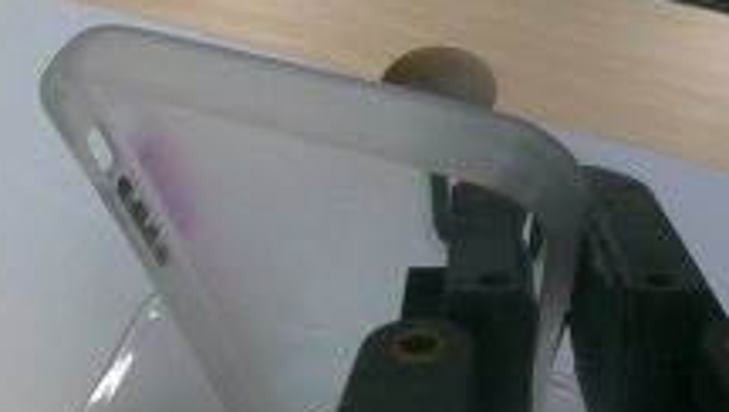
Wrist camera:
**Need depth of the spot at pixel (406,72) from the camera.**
312 millimeters

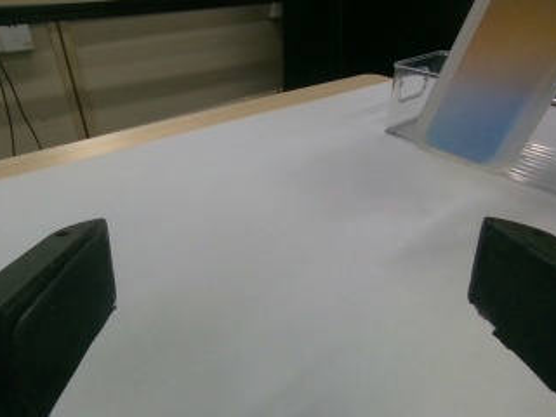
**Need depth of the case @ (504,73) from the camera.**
232 millimeters

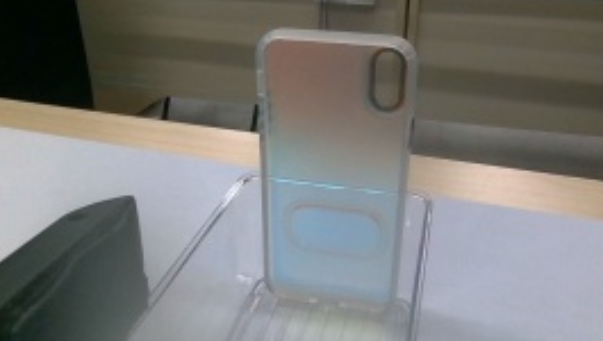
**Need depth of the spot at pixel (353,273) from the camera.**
274 millimeters

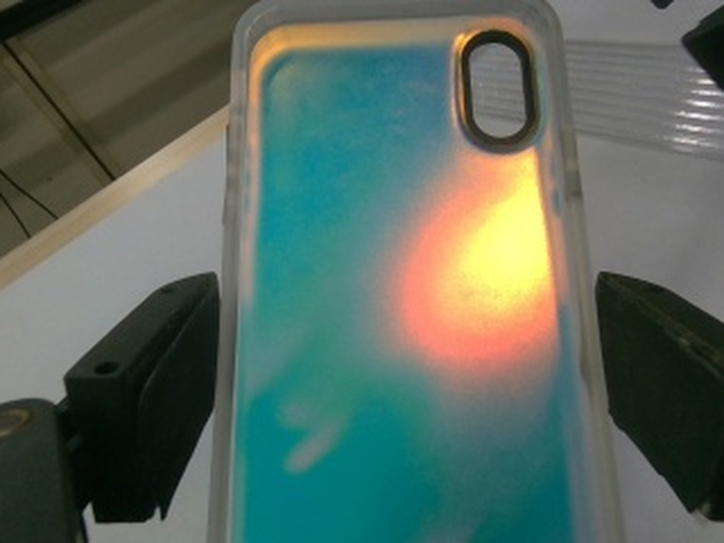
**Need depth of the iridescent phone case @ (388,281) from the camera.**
88 millimeters

